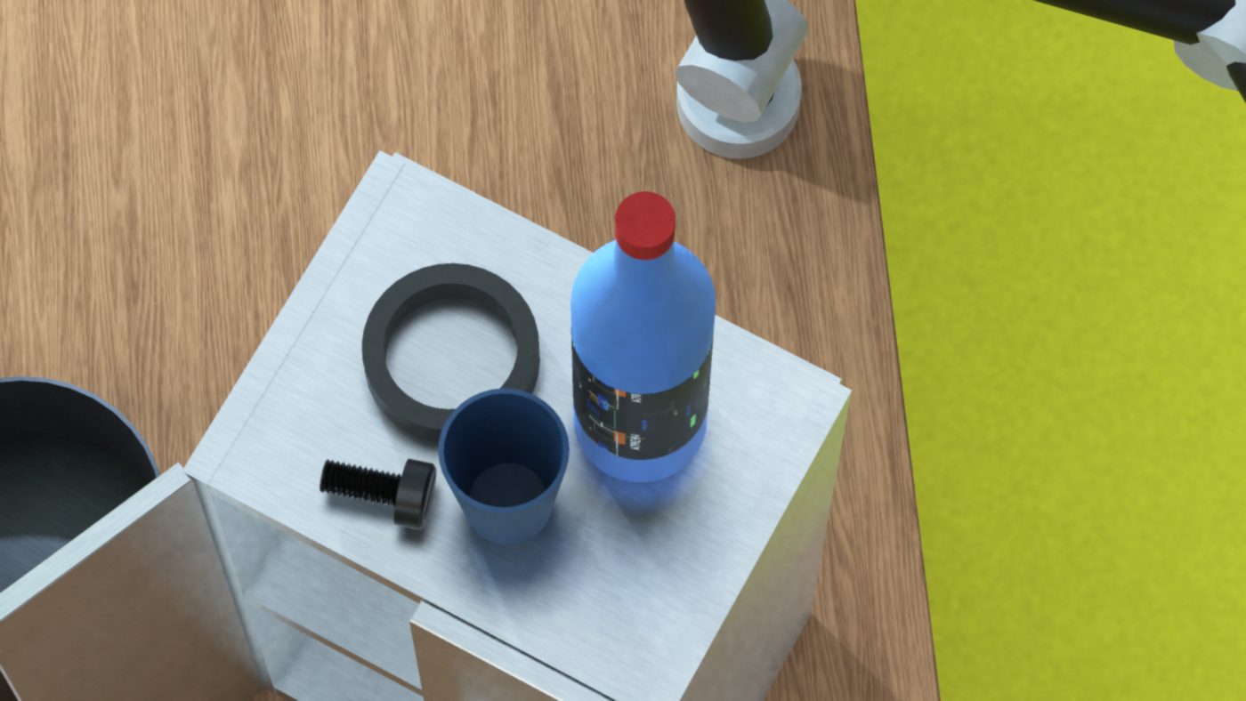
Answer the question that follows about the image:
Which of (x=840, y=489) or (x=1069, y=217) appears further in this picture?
(x=1069, y=217)

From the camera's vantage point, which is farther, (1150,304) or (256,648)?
(1150,304)

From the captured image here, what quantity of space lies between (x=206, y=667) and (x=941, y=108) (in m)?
1.42

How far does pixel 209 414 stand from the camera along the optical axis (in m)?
2.60

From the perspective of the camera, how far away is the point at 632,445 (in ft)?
6.70

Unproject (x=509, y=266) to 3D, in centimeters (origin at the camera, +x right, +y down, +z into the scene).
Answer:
(-6.6, -4.9, 214.8)

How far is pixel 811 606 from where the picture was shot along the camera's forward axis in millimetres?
2530

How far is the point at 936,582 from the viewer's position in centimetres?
345.4

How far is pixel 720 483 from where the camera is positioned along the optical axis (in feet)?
6.90

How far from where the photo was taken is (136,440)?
97.94 inches

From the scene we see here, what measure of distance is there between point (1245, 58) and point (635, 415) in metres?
0.72

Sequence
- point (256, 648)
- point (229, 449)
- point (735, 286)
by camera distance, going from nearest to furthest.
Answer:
point (229, 449), point (256, 648), point (735, 286)

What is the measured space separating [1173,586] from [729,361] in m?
1.42

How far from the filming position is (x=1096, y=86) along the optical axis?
3.63 metres

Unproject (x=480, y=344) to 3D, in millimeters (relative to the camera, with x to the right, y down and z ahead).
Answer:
(-82, -3, 2132)

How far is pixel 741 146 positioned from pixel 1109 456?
0.96 m

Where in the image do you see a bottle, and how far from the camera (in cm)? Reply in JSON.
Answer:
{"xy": [642, 346], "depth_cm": 191.5}

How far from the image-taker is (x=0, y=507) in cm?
257.5

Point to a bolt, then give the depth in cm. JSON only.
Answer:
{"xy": [385, 488], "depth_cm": 207.3}
